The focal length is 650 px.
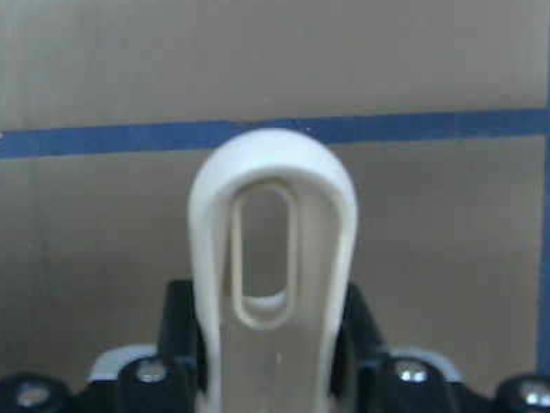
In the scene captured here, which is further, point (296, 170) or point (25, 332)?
point (25, 332)

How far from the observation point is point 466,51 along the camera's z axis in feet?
0.739

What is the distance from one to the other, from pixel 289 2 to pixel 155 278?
10.8 cm

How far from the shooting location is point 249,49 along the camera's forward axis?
0.719ft

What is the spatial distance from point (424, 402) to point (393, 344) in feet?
0.486

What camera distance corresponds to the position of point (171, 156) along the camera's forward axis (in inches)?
8.86

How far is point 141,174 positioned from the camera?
0.740 feet

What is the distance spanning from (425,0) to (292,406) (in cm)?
14.1

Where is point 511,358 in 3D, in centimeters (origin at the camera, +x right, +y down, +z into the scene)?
(8.6, 5.6, 25.1)

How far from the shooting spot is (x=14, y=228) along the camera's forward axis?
22.6cm

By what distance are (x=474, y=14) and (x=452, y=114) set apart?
0.034 metres

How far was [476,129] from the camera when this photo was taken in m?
0.232

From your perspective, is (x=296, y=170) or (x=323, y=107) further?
(x=323, y=107)

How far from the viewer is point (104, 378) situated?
0.370 ft

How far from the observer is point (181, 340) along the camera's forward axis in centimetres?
12.4

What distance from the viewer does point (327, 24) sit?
21.9cm

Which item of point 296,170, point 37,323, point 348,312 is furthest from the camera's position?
point 37,323

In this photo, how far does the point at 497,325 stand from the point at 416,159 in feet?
0.227

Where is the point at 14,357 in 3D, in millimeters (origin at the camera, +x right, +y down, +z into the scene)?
(-97, 56, 237)

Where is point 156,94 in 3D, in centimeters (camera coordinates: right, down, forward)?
(-4.1, -3.9, 22.0)

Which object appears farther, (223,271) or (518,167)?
(518,167)

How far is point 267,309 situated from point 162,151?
0.303 feet

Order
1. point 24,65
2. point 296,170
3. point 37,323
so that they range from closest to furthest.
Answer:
point 296,170 < point 24,65 < point 37,323
